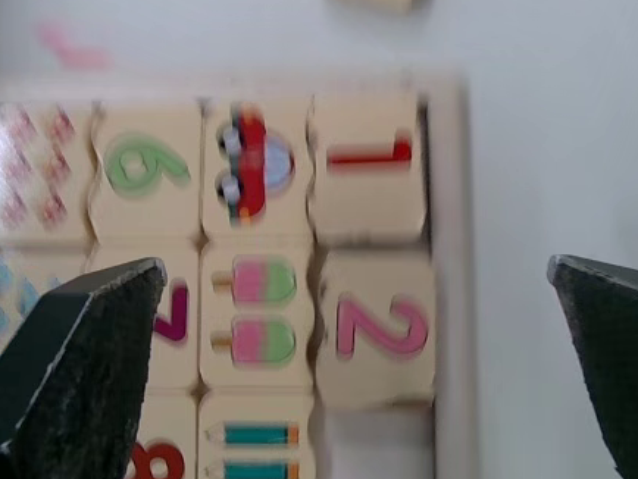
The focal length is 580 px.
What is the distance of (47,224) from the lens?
14.3 cm

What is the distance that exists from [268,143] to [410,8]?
0.051 meters

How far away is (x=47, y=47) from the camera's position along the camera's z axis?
5.98 inches

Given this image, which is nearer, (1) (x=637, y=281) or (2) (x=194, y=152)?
(1) (x=637, y=281)

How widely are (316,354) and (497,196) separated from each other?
5.8cm

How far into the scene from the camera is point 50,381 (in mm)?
61

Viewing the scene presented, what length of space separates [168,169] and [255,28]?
0.143 feet

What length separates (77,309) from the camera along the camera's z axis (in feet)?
0.229

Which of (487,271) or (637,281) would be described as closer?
(637,281)

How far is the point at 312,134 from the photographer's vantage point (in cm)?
14.4

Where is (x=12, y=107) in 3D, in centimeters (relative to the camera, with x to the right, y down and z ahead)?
(-8.1, -3.5, 14.9)

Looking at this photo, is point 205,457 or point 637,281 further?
point 205,457

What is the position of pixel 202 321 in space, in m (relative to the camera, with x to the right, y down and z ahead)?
(-0.028, 0.020, 0.138)

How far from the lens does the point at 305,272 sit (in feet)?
0.455

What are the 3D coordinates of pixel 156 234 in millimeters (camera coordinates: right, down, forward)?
(-40, -1, 141)

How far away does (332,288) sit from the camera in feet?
0.452

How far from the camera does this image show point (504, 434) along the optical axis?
5.28 inches

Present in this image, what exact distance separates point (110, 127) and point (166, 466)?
0.279 ft

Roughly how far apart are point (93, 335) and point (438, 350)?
8.7cm

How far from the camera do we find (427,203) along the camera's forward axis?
0.143 metres

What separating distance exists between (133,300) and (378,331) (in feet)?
0.217
